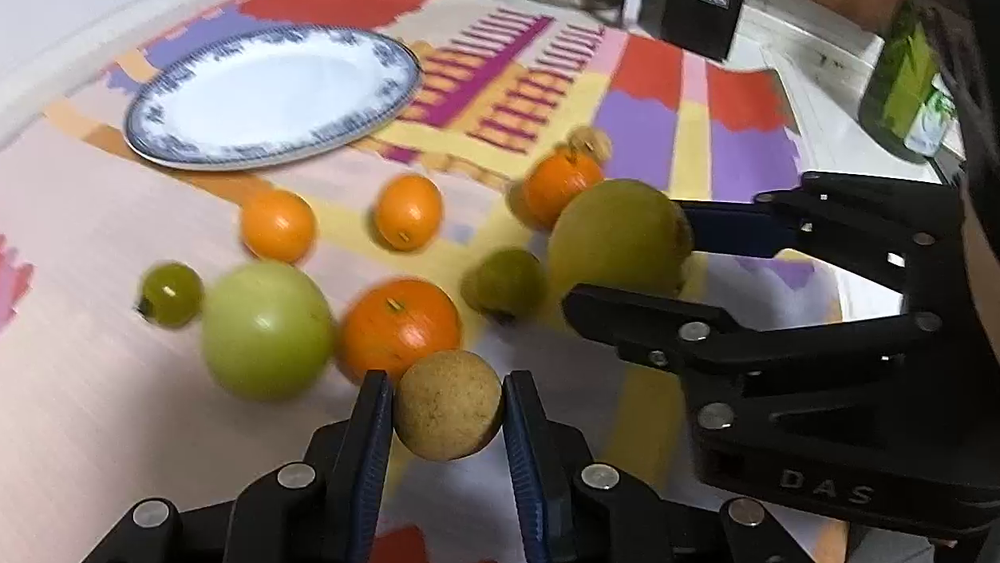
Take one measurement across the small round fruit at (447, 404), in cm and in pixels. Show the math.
Real span: about 2.7 cm
Endpoints: (446, 350), (449, 461)
Span in pixels = sqrt((449 - 446)^2 + (461 - 350)^2) = 111 px
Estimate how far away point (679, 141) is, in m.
0.304
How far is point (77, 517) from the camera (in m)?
0.124
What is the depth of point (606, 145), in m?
0.264
